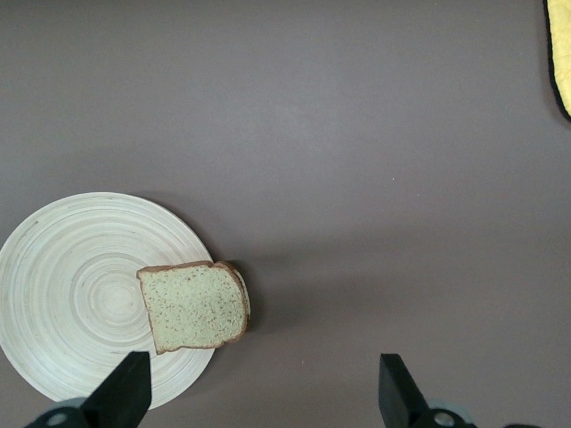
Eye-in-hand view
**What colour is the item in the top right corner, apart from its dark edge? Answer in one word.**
Yellow

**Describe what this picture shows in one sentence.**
Sliced bread rests on the right side of a round whitish plate on a grey surface, with two black gripper fingers at the bottom and a yellow item with a dark edge in the top right corner.

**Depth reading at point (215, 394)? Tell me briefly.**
That's 55.0 cm.

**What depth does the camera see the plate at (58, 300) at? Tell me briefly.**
Maybe 52.6 cm.

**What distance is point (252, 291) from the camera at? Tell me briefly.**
53.3 cm, roughly.

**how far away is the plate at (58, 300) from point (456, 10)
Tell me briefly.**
Estimated: 64.7 cm.

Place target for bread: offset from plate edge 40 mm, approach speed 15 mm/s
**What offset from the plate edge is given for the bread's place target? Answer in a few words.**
40 mm

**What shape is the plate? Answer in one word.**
Round

